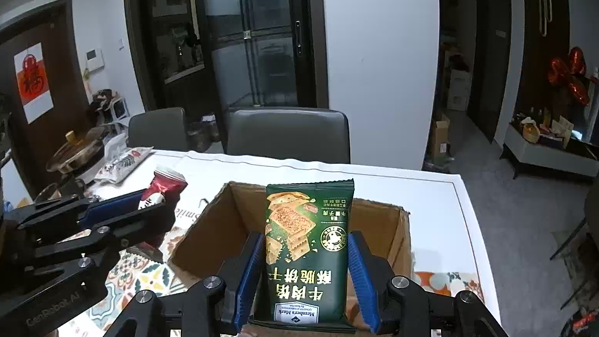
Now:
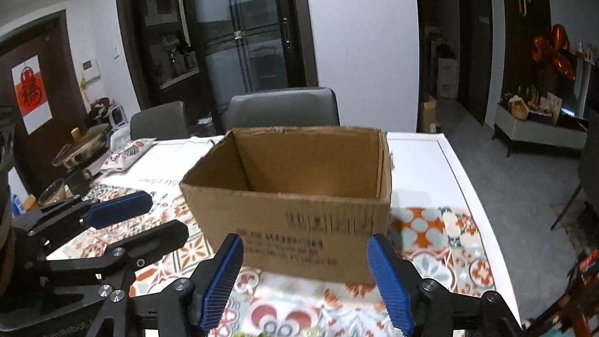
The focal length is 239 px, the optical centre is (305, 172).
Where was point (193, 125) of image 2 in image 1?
[197, 121]
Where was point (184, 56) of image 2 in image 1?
[193, 49]
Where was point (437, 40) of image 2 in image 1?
[451, 50]
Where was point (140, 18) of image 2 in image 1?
[147, 10]
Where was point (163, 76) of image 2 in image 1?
[169, 69]
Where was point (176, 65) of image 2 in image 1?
[183, 58]
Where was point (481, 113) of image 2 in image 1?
[491, 130]
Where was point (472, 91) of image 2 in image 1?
[484, 106]
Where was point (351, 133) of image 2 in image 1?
[369, 207]
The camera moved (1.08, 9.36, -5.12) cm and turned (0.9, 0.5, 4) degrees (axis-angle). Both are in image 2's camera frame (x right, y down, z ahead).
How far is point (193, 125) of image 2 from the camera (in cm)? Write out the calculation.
Match in image 1: (197, 121)
Lens distortion: too large to triangulate
Estimated depth ≈ 238.9 cm
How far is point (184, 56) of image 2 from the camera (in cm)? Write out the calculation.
Match in image 1: (193, 49)
Lens distortion: too large to triangulate
Estimated depth ≈ 278.3 cm
